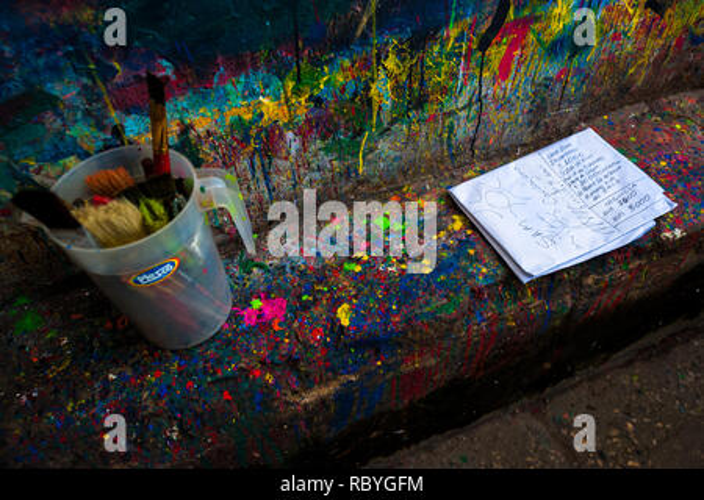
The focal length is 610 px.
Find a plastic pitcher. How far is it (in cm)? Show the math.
Position in the image: (165, 257)
Edge pixels: (121, 147), (201, 341)
Span in pixels = √((201 - 121)² + (341 - 147)²) = 210 px
True span ≈ 22.0 cm
Distance = focal length × true span / span in pixels = 610 × 22.0 / 210 = 63.9 cm
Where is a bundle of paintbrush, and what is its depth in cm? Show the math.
Position in the image: (118, 192)
Edge pixels: (57, 235), (168, 160)
Span in pixels = √((168 - 57)² + (235 - 160)²) = 134 px
True span ≈ 13.0 cm
Distance = focal length × true span / span in pixels = 610 × 13.0 / 134 = 59.2 cm
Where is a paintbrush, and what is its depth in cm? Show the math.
Position in the image: (160, 149)
Edge pixels: (154, 75), (169, 216)
Span in pixels = √((169 - 154)² + (216 - 75)²) = 142 px
True span ≈ 14.2 cm
Distance = focal length × true span / span in pixels = 610 × 14.2 / 142 = 61.0 cm
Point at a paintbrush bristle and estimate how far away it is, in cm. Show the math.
Position in the image: (113, 222)
Edge pixels: (74, 214), (144, 228)
Span in pixels = √((144 - 74)² + (228 - 214)²) = 71 px
True span ≈ 6.8 cm
Distance = focal length × true span / span in pixels = 610 × 6.8 / 71 = 58.4 cm
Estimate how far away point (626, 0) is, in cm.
90.1
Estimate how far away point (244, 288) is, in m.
0.801
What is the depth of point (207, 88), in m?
0.708
